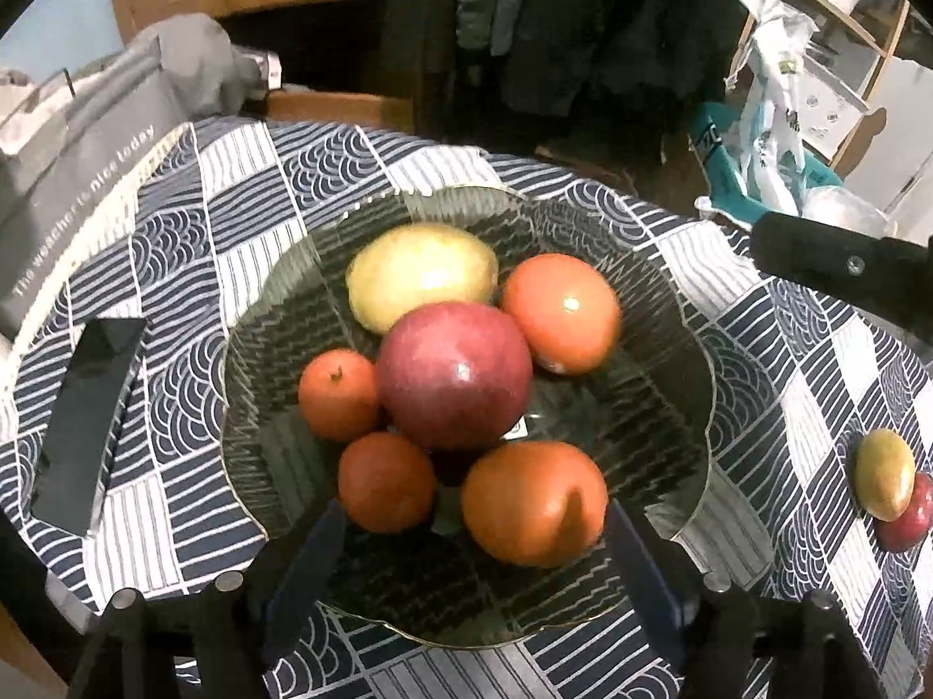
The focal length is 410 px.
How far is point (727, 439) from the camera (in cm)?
20.6
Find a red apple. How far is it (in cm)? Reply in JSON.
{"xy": [455, 374], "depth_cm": 15.9}
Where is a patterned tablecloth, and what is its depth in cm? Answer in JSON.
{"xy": [263, 188], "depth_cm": 26.8}
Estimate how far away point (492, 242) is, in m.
0.256
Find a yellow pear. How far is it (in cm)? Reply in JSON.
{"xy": [422, 274], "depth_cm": 18.7}
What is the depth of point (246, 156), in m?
0.273
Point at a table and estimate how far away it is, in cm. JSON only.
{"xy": [494, 691], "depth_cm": 15.4}
